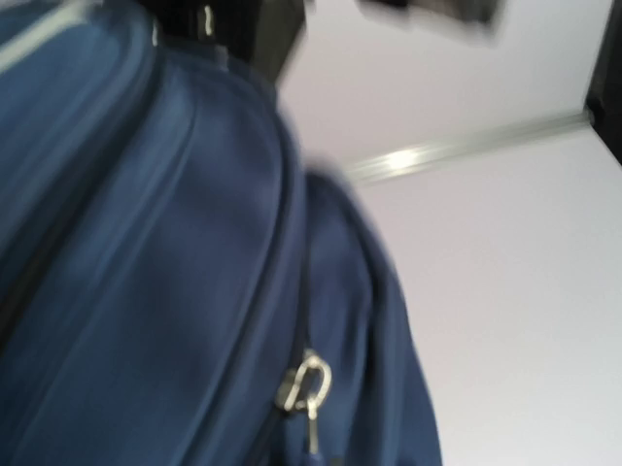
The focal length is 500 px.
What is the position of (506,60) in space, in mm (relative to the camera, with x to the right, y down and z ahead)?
(317, -273, 727)

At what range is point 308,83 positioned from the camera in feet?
2.35

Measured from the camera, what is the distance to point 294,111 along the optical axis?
29.74 inches

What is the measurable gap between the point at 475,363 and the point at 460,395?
0.05 meters

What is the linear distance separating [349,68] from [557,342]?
487 mm

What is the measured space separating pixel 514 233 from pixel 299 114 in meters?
0.39

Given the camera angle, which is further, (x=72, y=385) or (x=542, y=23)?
(x=542, y=23)

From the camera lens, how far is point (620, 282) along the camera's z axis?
25.67 inches

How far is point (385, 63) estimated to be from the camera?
70.6cm

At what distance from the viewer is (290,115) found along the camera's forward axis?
0.76 meters

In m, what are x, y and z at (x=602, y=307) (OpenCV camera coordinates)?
(0.421, 0.105, 0.638)

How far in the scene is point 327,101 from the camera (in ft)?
2.46

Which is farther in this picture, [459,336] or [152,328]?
[459,336]

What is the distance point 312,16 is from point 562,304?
0.53 m

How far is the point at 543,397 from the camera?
587mm

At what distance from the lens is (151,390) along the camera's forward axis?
84 millimetres

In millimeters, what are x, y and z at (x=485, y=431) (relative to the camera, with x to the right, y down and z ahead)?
(226, 250, 579)

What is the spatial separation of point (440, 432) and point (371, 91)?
1.644 ft

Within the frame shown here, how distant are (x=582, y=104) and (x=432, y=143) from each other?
0.29 meters

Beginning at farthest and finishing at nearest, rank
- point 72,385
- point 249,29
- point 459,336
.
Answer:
point 459,336
point 249,29
point 72,385

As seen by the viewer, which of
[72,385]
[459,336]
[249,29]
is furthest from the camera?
[459,336]

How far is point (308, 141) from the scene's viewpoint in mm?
817

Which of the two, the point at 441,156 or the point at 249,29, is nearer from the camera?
the point at 249,29
